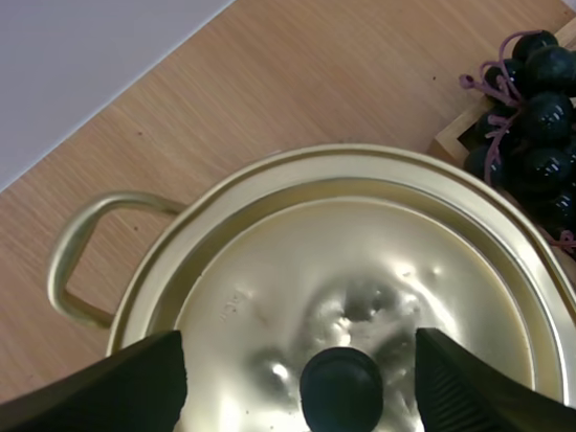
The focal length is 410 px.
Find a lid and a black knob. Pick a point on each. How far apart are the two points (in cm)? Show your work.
Lid: at (329, 247), depth ≈ 15.2 cm
Black knob: at (340, 379), depth ≈ 11.6 cm
Gap across the image ≈ 3.7 cm
Depth gap = 15.2 - 11.6 = 3.6 cm
Total distance = √(gap across the image² + depth gap²) = √(3.7² + 3.6²) = 5.2 cm
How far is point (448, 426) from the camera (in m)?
0.09
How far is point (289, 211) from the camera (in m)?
0.16
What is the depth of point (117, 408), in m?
0.08
